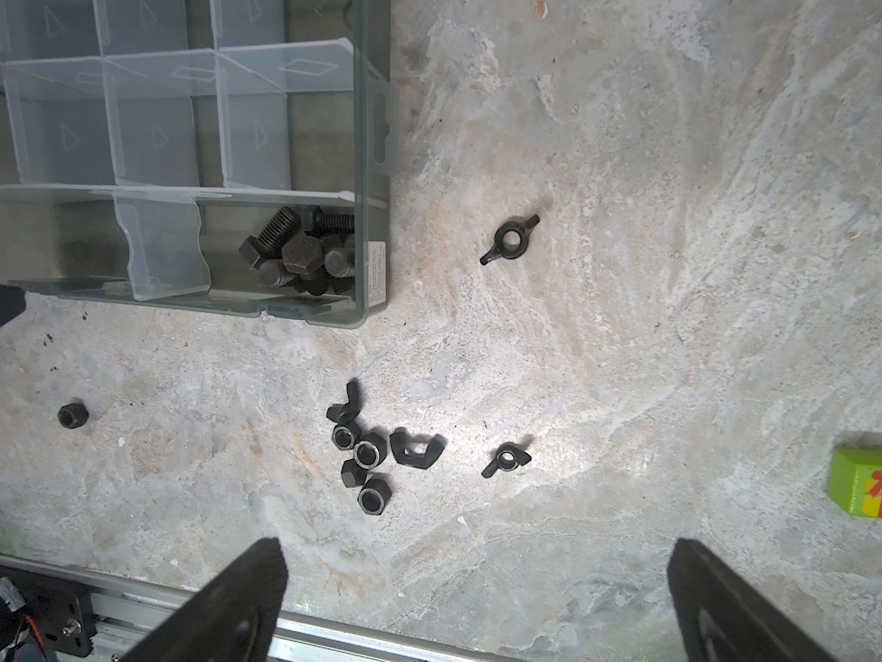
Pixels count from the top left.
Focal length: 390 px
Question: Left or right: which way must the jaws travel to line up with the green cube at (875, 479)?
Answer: Right.

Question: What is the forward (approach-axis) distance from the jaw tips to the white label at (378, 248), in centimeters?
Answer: 17.2 centimeters.

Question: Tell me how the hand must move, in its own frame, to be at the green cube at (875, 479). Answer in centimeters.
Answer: 20.9 centimeters right, 7.1 centimeters down, 9.2 centimeters forward.

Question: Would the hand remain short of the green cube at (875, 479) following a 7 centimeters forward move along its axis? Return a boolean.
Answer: True

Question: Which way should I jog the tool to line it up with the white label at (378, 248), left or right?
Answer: Left.

